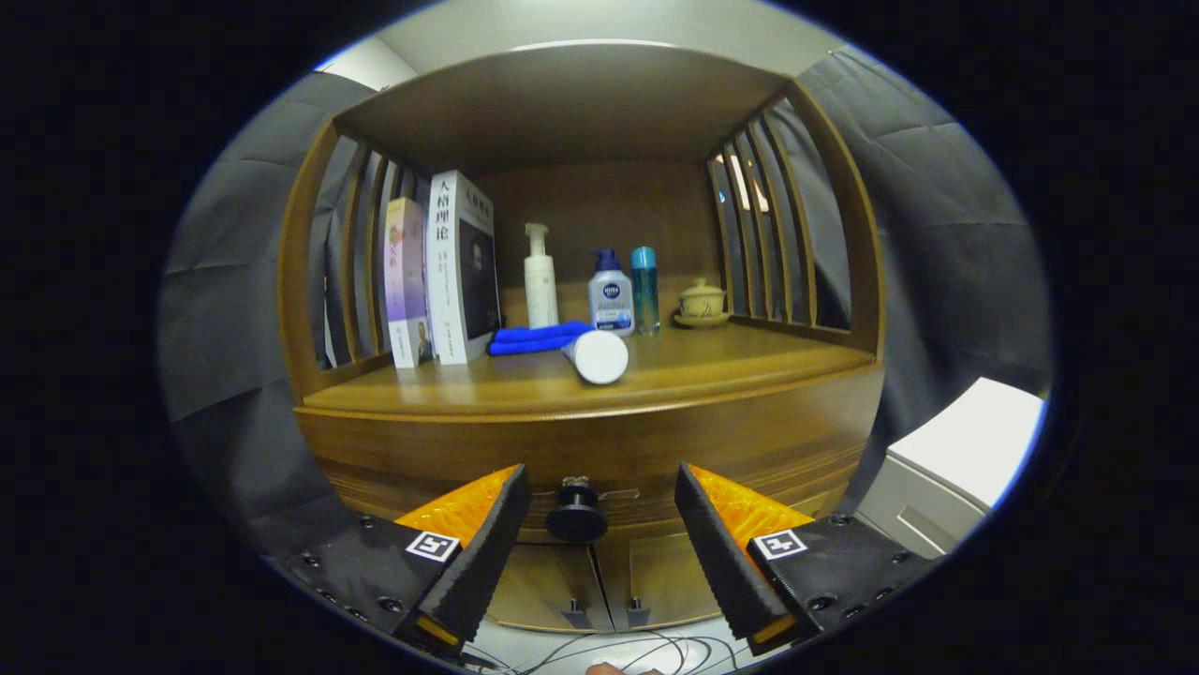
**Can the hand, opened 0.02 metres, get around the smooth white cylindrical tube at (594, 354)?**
No

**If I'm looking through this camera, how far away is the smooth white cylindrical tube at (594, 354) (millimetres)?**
The smooth white cylindrical tube at (594, 354) sits about 213 millimetres away.

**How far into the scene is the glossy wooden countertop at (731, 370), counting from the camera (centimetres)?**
Around 22.3 centimetres.

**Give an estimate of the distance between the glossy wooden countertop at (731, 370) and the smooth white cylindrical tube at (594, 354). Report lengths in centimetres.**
That's roughly 10.6 centimetres.

